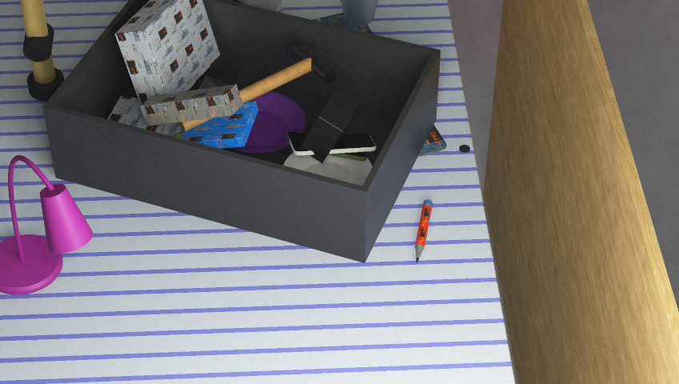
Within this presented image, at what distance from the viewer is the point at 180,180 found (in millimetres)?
2478

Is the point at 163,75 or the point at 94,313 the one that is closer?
the point at 94,313

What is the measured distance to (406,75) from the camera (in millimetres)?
2655

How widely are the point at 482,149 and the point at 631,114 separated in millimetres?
474

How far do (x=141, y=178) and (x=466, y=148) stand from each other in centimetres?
60.7

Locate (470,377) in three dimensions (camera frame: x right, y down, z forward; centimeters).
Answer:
(20.9, 29.6, 227.0)

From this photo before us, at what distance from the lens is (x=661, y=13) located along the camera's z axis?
4.52 m

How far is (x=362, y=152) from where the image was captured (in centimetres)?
258.9

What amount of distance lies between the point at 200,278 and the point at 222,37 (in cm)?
56.1

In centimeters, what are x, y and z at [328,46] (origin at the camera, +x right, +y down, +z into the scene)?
(-2.0, -27.3, 267.6)

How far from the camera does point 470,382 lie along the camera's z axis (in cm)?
226.4

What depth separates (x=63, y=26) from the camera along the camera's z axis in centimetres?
292.4

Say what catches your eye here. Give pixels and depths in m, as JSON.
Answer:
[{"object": "marker", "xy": [423, 228], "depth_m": 2.486}]

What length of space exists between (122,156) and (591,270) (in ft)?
2.84

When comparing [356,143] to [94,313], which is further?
[356,143]

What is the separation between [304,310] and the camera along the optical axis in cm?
237.1

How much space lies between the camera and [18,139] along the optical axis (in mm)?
2673
